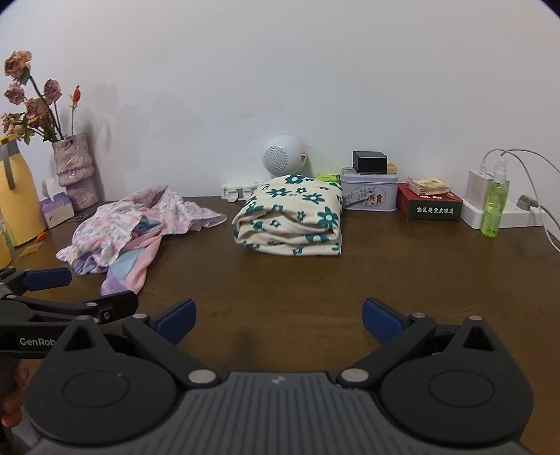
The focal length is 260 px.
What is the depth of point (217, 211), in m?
0.502
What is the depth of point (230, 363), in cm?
19.1
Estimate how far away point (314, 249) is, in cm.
32.4
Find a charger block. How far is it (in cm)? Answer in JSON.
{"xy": [478, 181], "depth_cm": 33.8}
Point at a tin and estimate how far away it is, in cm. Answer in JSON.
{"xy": [369, 192], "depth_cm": 42.9}
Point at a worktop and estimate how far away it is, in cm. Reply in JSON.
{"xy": [315, 280], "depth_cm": 28.1}
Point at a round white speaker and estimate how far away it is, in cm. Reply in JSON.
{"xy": [282, 155], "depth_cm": 44.8}
